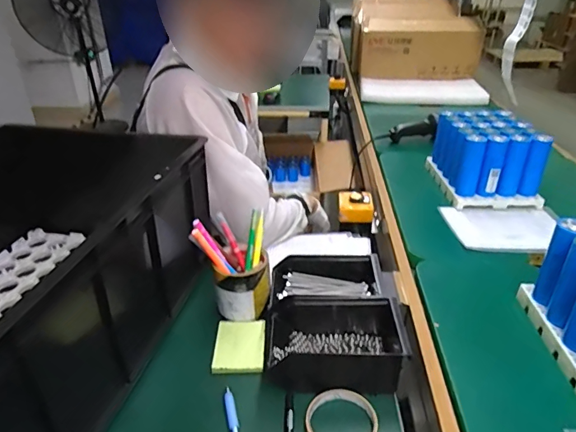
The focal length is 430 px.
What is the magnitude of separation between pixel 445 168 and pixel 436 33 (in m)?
1.01

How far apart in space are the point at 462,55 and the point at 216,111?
1.39 m

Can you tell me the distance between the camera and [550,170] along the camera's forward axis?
118.8cm

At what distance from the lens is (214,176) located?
0.75 m

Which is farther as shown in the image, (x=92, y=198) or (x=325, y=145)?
(x=325, y=145)

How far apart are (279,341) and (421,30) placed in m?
1.56

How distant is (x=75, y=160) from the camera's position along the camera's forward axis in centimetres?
79.6

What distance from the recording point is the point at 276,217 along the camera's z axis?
0.85m

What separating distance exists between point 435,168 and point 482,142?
0.598 ft

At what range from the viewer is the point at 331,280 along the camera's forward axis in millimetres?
708

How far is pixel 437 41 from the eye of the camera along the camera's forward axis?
5.729ft

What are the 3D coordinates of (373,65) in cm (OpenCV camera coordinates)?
(35.7, -62.8, 179.3)

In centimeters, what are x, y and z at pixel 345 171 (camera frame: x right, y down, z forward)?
(21.0, -16.2, 157.1)

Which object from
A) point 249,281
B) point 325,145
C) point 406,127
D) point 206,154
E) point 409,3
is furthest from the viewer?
point 409,3

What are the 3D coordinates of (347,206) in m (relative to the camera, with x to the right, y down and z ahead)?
(0.127, -0.020, 0.922)

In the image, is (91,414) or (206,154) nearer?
(91,414)

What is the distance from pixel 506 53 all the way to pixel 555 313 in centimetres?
69.9

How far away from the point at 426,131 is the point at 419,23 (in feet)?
2.55

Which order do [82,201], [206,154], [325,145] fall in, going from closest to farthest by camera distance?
[206,154], [82,201], [325,145]

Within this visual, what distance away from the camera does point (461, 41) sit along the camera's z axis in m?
1.74

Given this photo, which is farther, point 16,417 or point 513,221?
point 513,221

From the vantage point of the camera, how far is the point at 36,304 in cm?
37.1

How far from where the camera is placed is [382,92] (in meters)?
1.62
